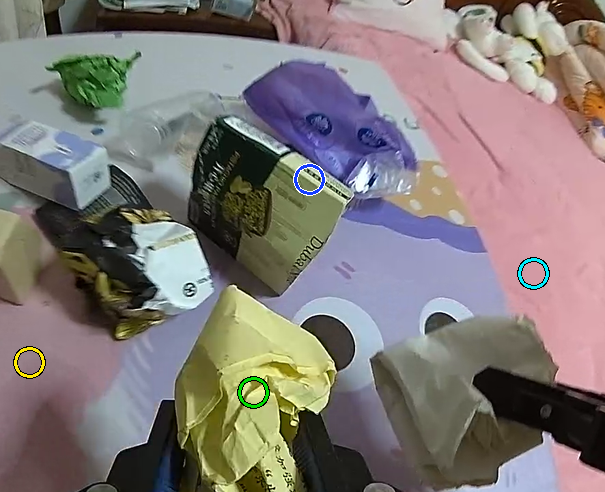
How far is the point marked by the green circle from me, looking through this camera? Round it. ~10 cm
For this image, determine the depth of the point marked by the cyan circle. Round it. ~67 cm
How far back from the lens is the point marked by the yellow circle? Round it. ~21 cm
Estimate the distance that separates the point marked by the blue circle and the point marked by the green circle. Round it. ~16 cm
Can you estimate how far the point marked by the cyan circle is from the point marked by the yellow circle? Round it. ~74 cm
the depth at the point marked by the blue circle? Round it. ~24 cm
